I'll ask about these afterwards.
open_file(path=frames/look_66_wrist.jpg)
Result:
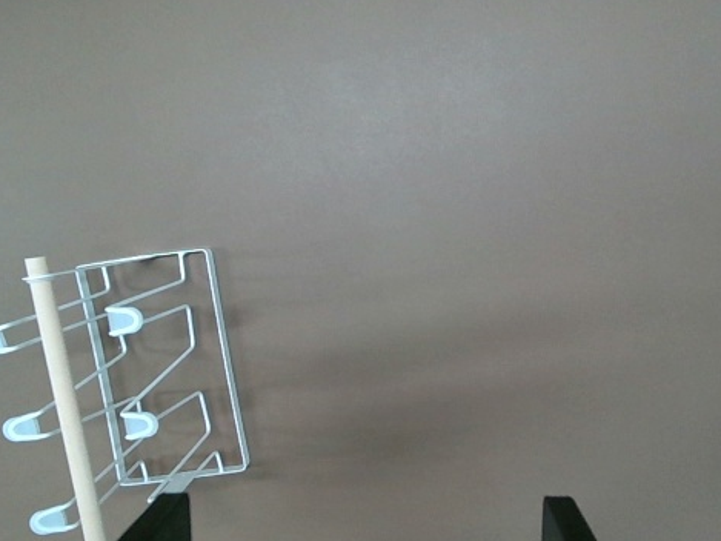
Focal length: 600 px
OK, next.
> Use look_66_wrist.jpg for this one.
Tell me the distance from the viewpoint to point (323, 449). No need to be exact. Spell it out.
Sixty centimetres
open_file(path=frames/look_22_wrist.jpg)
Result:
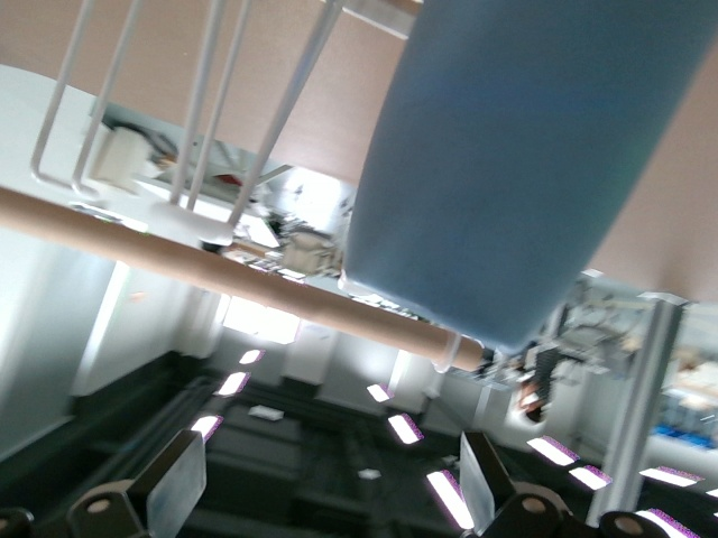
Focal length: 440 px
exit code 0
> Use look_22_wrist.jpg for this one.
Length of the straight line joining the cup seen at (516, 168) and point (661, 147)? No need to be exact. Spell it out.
Twenty-three centimetres
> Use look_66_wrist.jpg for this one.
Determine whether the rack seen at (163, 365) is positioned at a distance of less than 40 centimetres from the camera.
No
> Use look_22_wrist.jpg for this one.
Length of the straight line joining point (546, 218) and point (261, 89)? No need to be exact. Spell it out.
Thirty-four centimetres
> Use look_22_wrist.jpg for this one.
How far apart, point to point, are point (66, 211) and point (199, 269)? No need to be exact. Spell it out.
Five centimetres
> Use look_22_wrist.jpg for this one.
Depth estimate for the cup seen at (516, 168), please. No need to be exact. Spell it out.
Twelve centimetres
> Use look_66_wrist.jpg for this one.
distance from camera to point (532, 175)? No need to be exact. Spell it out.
Fifty-five centimetres
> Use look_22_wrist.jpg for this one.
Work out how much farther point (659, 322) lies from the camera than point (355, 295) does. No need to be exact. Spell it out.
Fifty-four centimetres
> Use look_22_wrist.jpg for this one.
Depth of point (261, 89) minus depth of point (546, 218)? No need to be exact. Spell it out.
Twenty-seven centimetres
